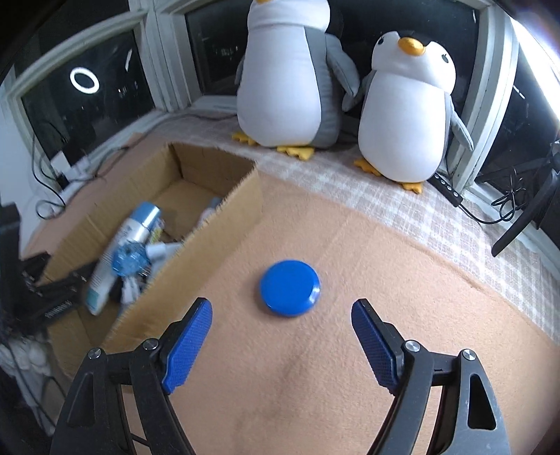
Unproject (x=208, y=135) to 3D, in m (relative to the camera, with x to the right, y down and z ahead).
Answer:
(-0.142, -0.212, 0.373)

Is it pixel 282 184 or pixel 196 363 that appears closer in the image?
pixel 196 363

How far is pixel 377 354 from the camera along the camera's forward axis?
0.074 m

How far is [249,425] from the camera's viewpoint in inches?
4.80

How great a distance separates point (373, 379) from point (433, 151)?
25.1 cm

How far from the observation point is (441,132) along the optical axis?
6.89 inches

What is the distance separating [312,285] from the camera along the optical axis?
0.175m

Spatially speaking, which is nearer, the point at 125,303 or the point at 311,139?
the point at 125,303

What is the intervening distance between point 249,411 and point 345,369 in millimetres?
82

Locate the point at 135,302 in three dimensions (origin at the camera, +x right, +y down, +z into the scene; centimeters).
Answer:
(-9.6, 3.9, 11.6)

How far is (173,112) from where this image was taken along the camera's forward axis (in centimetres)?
50.0

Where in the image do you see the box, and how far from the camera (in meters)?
(209,241), 0.164 meters

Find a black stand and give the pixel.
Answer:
[525,217]

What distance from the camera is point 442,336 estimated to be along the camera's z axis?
0.477ft

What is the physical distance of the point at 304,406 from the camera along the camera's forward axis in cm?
13.0

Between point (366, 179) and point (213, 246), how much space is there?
0.215m

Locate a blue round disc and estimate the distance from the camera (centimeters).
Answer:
(290,287), 17.5 centimeters

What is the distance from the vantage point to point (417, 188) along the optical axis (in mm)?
246

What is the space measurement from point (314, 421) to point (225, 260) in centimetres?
16.7

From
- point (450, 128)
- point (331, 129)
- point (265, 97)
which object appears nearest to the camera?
point (450, 128)
